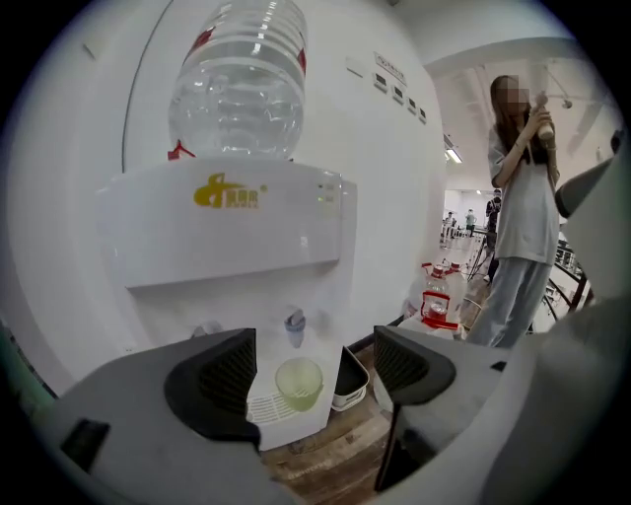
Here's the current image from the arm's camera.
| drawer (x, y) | no drawer in this image |
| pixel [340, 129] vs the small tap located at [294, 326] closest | the small tap located at [294, 326] |
